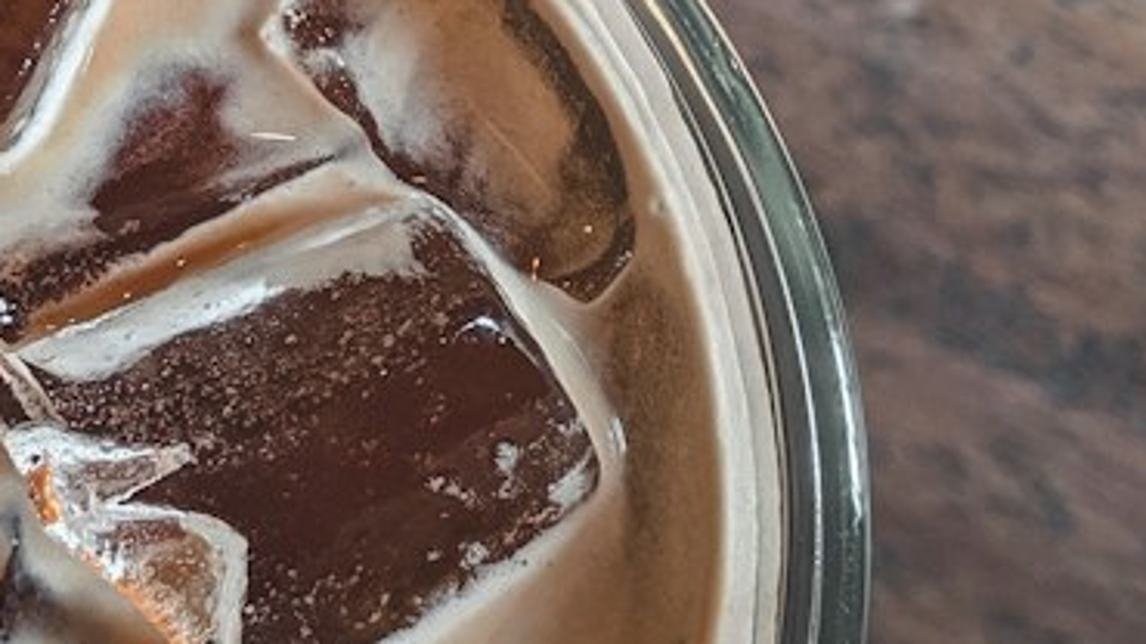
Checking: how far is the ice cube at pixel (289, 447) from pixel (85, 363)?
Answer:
about 10 mm
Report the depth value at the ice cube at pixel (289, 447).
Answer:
about 198 mm
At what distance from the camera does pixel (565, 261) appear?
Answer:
about 208 mm
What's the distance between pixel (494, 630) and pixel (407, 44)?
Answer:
about 26 mm
